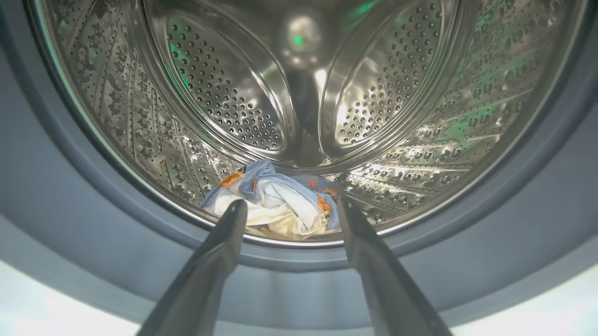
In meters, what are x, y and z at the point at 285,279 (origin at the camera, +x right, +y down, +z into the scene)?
(-0.011, 0.077, 0.178)

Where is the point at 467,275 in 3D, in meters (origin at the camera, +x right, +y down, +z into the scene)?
(0.101, 0.057, 0.136)

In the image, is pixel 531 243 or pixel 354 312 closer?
pixel 531 243

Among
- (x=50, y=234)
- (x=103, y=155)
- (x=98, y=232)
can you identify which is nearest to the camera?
(x=50, y=234)

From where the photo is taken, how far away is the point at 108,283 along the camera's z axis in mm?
121

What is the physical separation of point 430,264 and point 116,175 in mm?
231

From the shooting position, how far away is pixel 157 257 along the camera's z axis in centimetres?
15.4

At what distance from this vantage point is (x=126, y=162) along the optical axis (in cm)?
17.2

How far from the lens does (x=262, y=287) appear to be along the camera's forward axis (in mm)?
170

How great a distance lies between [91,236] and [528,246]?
0.243 meters

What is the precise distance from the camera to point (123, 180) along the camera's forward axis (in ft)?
0.554

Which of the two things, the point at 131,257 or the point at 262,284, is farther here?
the point at 262,284

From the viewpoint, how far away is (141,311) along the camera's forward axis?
13.1 cm

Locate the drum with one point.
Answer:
(224, 93)

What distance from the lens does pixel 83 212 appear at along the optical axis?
5.22 inches

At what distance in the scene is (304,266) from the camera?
187 mm

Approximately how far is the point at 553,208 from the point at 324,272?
144 millimetres

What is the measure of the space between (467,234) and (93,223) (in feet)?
0.764
